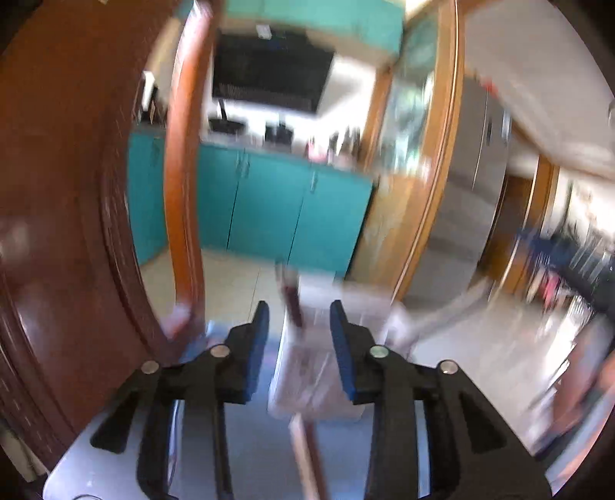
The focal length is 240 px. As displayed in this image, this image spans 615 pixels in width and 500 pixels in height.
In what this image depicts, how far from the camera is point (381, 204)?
1.31 m

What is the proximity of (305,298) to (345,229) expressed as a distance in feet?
4.27

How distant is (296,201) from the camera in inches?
56.76

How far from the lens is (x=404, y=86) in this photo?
3.775 feet

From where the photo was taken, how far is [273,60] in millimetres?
1272

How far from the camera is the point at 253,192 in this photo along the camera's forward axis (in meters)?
1.42

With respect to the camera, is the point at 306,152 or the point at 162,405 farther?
the point at 306,152

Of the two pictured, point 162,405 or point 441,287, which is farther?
point 441,287

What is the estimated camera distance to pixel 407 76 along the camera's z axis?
3.616 feet

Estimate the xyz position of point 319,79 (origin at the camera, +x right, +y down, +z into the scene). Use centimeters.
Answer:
(16.9, -122.0, 136.8)

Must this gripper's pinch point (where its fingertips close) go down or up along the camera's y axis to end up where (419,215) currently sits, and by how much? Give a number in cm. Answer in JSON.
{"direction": "up", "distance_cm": 17.7}

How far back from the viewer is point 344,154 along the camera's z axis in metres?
1.65

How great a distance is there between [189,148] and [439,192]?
115.6 cm

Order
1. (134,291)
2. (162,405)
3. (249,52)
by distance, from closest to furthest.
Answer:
(162,405)
(134,291)
(249,52)

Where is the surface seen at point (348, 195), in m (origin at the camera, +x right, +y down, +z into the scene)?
(0.330, -0.342, 1.431)

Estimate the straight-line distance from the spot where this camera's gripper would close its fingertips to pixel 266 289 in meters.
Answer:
1.25

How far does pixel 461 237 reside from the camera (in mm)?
1371

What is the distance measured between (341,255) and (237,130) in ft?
3.79

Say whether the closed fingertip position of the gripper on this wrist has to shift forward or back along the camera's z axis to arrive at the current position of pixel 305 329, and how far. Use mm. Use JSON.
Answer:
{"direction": "forward", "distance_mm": 77}

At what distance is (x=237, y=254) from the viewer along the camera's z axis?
1.56 m

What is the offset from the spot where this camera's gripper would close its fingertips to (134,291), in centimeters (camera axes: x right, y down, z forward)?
(-13.7, 0.1, 3.2)

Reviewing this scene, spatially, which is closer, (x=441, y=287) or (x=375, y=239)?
(x=375, y=239)

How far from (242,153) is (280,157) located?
0.761 ft

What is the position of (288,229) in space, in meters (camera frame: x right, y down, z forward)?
(-0.051, -0.129, 1.504)

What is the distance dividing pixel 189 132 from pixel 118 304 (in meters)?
0.19

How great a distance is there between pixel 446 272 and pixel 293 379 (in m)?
1.65

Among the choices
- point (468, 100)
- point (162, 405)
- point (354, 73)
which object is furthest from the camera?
point (354, 73)
